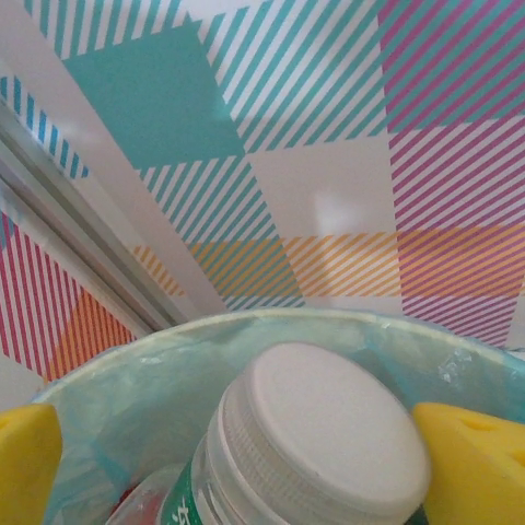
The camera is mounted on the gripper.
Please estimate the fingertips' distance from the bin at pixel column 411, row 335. about 64 millimeters
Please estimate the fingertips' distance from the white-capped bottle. about 22 millimeters
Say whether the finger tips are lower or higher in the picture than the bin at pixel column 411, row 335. lower
